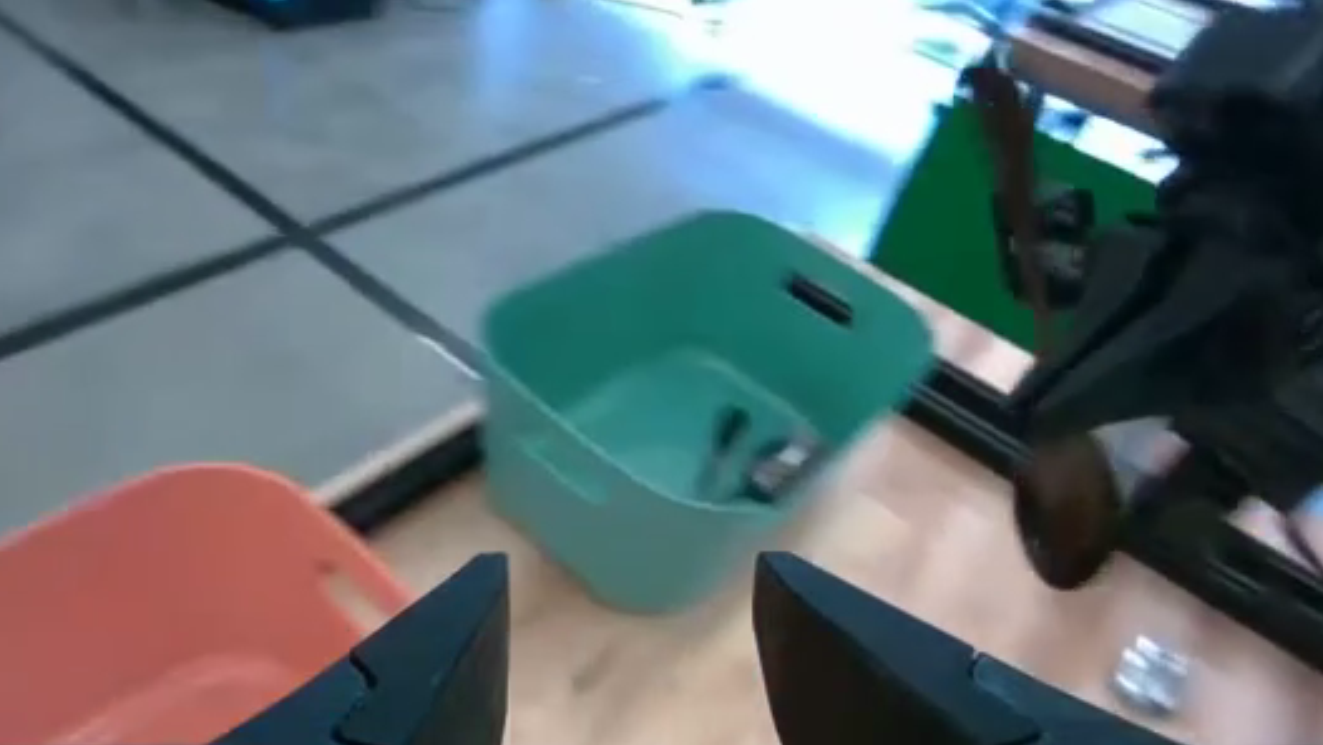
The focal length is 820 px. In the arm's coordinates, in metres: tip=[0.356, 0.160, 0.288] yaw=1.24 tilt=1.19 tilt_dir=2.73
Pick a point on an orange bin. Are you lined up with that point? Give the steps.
Orange bin: pixel (124, 630)
Where the gripper would land if it went straight down: below the image
Offset right in the image ≈ -0.153 m
Offset up in the image ≈ 0.135 m
Image right, in the arm's axes = (cos(yaw), sin(yaw)) = (cos(1.24), sin(1.24)) = (0.325, 0.946)
Image up, in the arm's axes = (-sin(yaw), cos(yaw)) = (-0.946, 0.325)
Move = offset right × image right + offset up × image up = -0.153 × (0.325, 0.946) + 0.135 × (-0.946, 0.325) = (-0.177, -0.101) m
New position = tip + move = (0.356, 0.160) + (-0.177, -0.101) = (0.179, 0.059) m
Length of the move = √((-0.177)² + (-0.101)²) = 0.204 m
Lined up (within 0.02 m)? 0.204 ≥ 0.02, so no
